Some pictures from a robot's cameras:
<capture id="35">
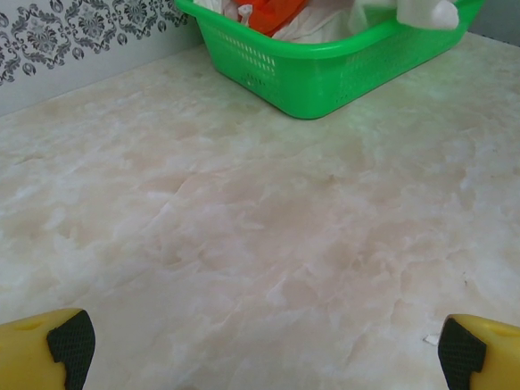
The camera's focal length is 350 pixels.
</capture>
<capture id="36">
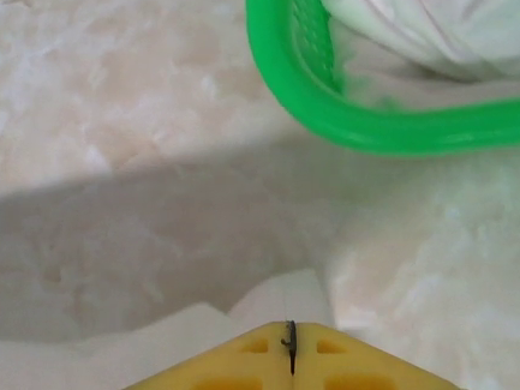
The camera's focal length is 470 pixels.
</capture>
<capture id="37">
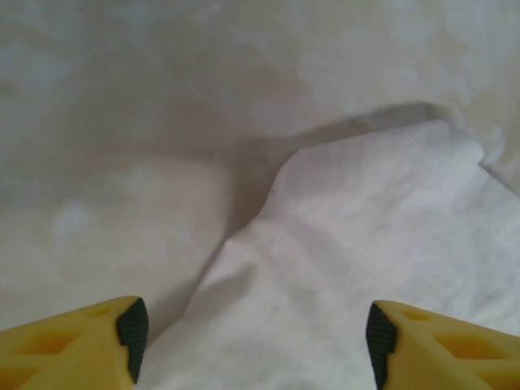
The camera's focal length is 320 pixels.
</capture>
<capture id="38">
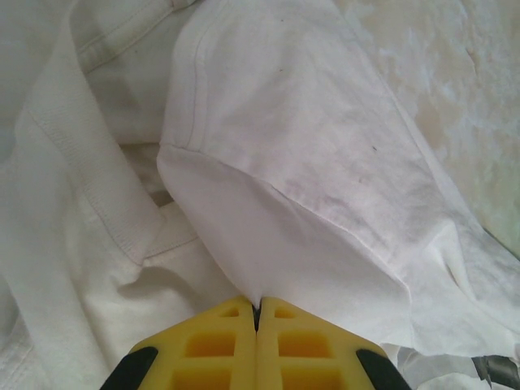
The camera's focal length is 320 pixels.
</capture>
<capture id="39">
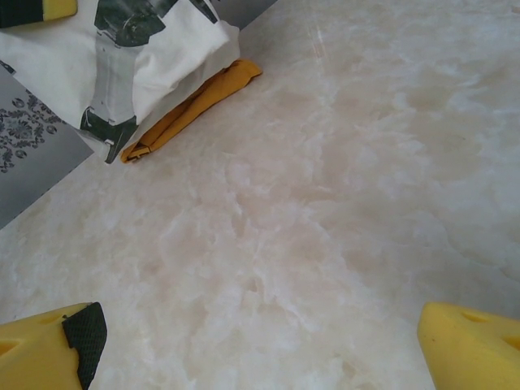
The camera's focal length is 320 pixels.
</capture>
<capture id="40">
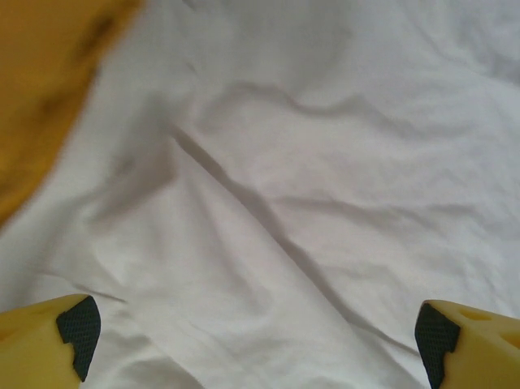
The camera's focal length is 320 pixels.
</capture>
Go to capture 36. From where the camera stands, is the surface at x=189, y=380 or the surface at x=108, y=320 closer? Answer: the surface at x=189, y=380
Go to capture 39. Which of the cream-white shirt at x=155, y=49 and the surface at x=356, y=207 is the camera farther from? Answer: the cream-white shirt at x=155, y=49
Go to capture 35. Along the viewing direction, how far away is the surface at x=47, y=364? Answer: about 7.7 cm
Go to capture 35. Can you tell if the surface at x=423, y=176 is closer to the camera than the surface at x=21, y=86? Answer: yes
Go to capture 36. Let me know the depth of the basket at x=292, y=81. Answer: about 17.9 cm
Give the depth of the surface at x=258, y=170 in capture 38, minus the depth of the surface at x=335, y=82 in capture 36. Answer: -5.5 cm
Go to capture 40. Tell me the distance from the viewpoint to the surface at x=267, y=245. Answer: about 19.9 cm
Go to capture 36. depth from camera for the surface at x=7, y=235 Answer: about 31.1 cm
